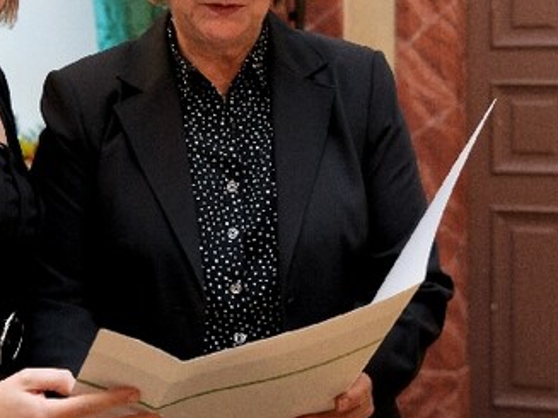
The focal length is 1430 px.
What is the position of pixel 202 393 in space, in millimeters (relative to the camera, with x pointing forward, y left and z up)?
(1335, 71, -172)

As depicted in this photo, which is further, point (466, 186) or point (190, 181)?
point (466, 186)

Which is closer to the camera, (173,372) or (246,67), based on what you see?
(173,372)

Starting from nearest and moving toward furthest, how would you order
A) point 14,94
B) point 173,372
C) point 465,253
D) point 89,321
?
point 173,372 < point 89,321 < point 14,94 < point 465,253

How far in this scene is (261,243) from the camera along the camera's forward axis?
1838 mm

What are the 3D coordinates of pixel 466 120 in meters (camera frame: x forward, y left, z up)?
(6.32, -0.84, 0.39)

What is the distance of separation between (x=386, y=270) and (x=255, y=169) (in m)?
0.22

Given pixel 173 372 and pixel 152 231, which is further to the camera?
pixel 152 231

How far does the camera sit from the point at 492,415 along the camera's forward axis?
645cm

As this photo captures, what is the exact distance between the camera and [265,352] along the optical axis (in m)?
1.32

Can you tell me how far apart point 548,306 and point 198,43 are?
4.65 metres

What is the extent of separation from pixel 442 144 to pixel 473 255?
0.55 metres

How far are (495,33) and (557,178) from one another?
0.70 metres

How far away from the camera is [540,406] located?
637 centimetres

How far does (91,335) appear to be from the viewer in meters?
1.75

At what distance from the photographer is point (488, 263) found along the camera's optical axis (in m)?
6.38

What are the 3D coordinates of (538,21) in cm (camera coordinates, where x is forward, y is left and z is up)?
(625, -114, 83)

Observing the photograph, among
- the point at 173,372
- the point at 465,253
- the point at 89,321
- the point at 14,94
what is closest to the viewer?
the point at 173,372

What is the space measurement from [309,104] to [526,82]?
451cm

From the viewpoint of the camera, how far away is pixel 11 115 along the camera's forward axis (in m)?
1.88

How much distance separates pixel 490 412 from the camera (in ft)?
21.2

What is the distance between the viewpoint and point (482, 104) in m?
6.30

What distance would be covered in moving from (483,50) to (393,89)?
4.40 meters
